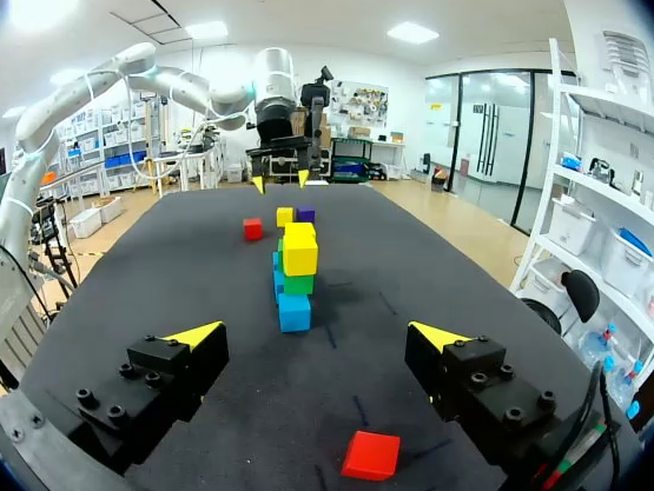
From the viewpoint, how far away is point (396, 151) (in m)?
4.601

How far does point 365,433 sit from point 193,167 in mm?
3981

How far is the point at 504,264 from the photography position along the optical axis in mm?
1876

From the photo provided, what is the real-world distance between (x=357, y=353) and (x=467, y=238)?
2.566 m

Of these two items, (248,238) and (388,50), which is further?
(388,50)

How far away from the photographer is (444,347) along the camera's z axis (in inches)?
2.84

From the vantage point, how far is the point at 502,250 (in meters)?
2.136

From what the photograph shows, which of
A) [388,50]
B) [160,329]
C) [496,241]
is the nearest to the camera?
[160,329]

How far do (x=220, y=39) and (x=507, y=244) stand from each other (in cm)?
511.7

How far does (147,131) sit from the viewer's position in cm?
307.7

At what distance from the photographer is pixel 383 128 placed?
4.352m

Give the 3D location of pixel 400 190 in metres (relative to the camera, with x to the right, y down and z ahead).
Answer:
(1.198, -0.905, 3.903)

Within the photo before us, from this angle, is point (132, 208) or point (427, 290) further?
point (132, 208)

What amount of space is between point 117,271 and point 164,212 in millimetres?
269

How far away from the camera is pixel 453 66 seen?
3.208 meters

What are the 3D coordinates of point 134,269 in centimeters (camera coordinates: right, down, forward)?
(-30.5, 4.0, 30.9)

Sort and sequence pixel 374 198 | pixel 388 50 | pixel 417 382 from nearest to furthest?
1. pixel 417 382
2. pixel 374 198
3. pixel 388 50

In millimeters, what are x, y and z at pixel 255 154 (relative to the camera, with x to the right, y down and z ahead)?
(-147, -185, 471)

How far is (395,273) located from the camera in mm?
356

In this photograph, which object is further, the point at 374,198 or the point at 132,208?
the point at 132,208

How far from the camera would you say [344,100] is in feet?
12.963

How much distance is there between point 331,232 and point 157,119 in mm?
4596

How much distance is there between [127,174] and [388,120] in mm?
5040
